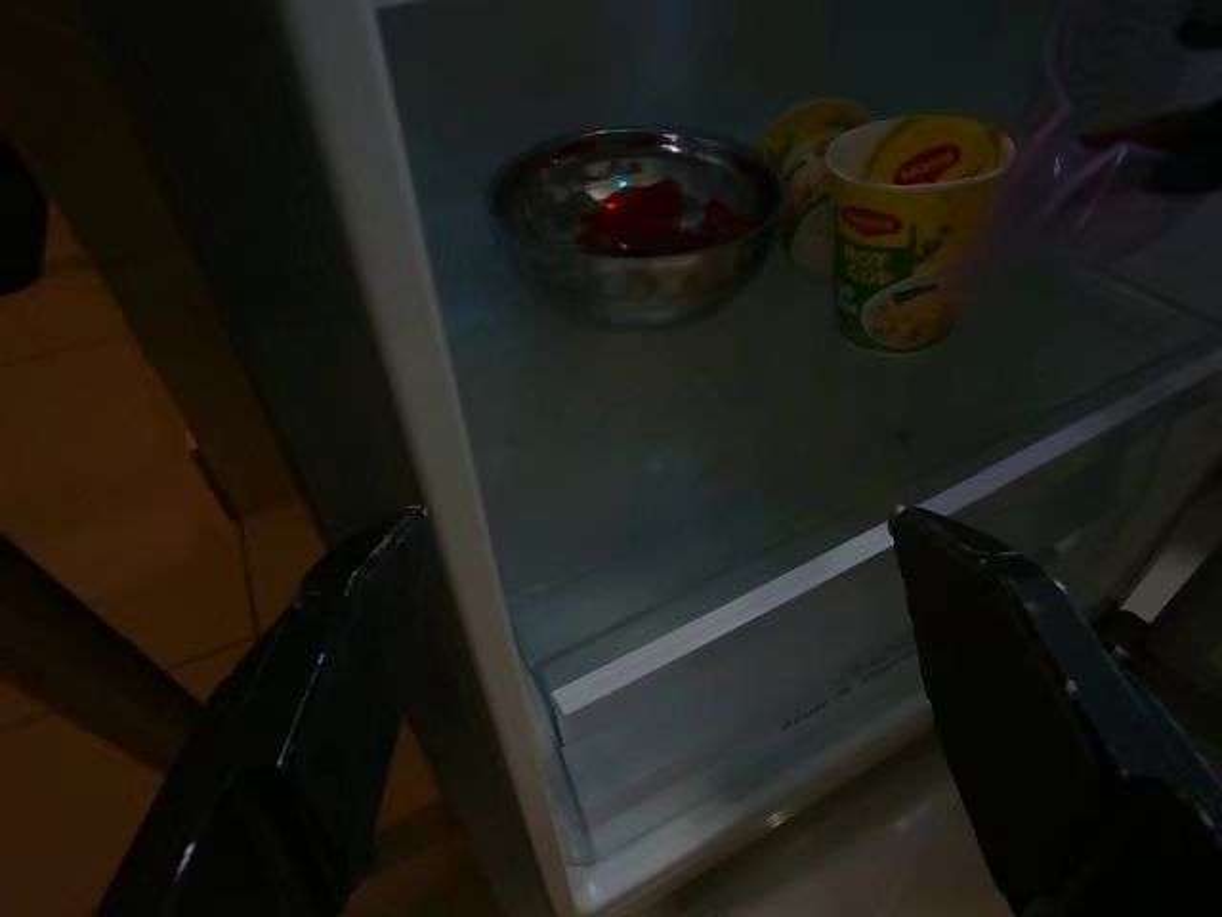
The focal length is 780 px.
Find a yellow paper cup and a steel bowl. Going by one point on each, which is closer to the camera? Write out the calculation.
Yellow paper cup: pixel (902, 243), depth ≈ 38.9 cm
Steel bowl: pixel (562, 180), depth ≈ 49.3 cm
Compare the depths: 38.9 < 49.3
Closer to the camera: yellow paper cup
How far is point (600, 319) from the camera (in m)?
0.473
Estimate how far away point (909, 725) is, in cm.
57.0
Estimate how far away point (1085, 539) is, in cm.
54.9
